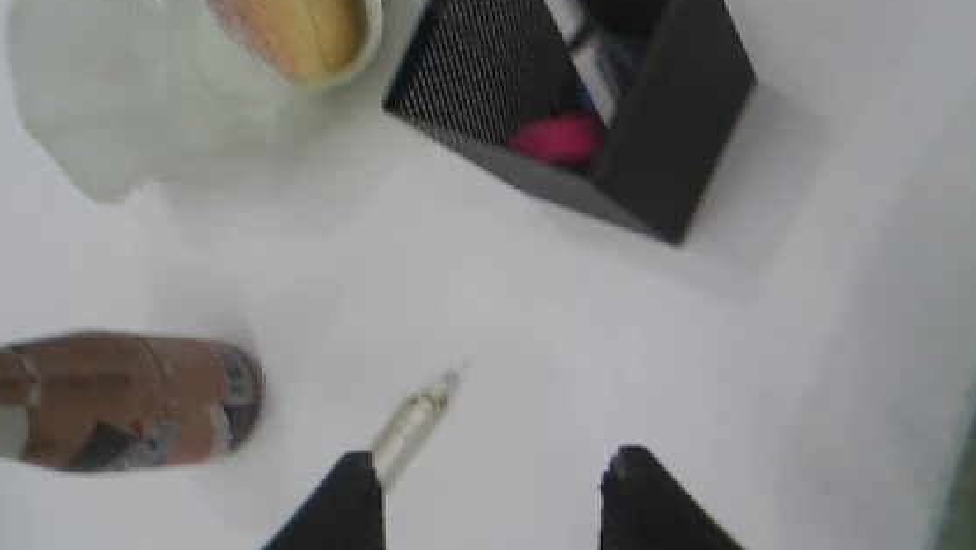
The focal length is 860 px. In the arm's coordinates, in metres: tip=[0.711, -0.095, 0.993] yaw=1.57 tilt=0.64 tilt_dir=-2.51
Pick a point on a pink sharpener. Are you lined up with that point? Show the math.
Pink sharpener: pixel (559, 136)
Spot straight below the gripper: (707, 402)
Gap right in the picture: about -0.042 m
Gap up in the picture: about 0.093 m
Picture right, in the arm's axes = (cos(yaw), sin(yaw)) = (cos(1.57), sin(1.57)) = (0.001, 1.000)
Picture up, in the arm's axes = (-sin(yaw), cos(yaw)) = (-1.000, 0.001)
Move = gap right * picture right + gap up * picture up = -0.042 * (0.001, 1.000) + 0.093 * (-1.000, 0.001) = (-0.093, -0.042) m
Goal = tip + move = (0.711, -0.095) + (-0.093, -0.042) = (0.618, -0.137) m
Length of the move = sqrt((-0.093)^2 + (-0.042)^2) = 0.102 m
Lined up (within 0.02 m)? 0.102 >= 0.02, so no
